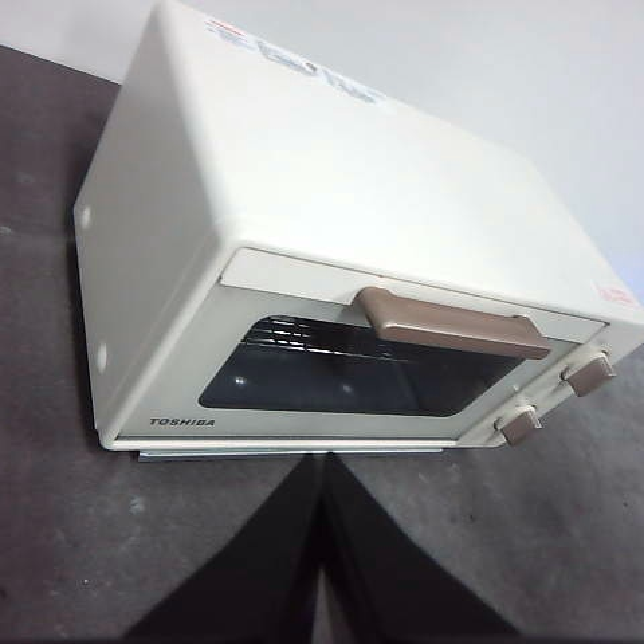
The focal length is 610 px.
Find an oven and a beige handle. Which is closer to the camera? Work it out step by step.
Oven: at (325, 256), depth ≈ 27.3 cm
Beige handle: at (452, 326), depth ≈ 31.5 cm
Compare the depths: 27.3 < 31.5
Answer: oven
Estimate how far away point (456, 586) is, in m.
0.073
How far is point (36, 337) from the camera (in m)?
0.413
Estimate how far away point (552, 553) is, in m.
0.546
